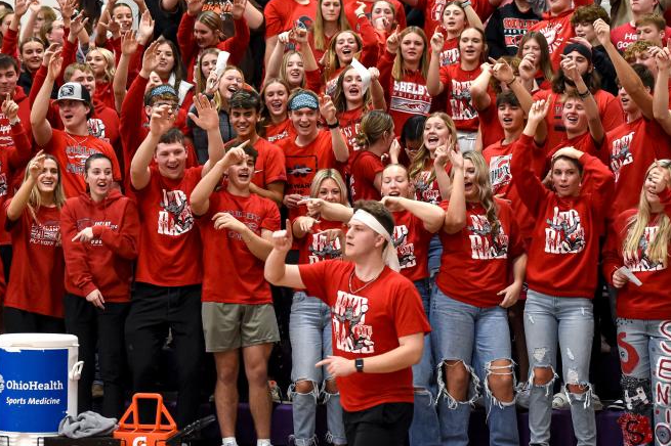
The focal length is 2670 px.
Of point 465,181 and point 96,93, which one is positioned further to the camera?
point 96,93

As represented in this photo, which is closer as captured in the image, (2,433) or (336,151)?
(2,433)

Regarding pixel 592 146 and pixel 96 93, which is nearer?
pixel 592 146

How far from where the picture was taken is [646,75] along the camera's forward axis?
17.4m

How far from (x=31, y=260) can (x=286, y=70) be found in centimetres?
266

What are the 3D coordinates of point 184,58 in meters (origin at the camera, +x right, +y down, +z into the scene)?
(-1.22, -1.33, 21.57)

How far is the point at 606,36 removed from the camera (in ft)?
55.7

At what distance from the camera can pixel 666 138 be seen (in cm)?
1675

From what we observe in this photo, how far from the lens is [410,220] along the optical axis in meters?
16.3

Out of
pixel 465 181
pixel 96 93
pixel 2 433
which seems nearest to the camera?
pixel 2 433

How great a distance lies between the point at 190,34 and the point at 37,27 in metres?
1.83

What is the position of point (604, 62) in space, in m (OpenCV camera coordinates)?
(1.94, -1.16, 19.28)

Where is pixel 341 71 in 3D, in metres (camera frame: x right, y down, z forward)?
(0.04, -1.08, 19.05)

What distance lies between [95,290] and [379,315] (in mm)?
3673

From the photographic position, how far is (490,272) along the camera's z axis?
1609 cm

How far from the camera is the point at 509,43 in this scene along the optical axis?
841 inches

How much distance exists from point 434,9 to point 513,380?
6684mm

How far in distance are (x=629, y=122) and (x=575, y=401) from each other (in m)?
2.38

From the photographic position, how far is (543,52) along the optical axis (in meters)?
18.5

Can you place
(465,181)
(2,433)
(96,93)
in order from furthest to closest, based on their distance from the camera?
(96,93) > (465,181) > (2,433)

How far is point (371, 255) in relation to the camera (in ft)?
44.6

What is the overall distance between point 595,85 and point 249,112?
7.83ft

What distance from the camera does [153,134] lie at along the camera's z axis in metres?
16.6
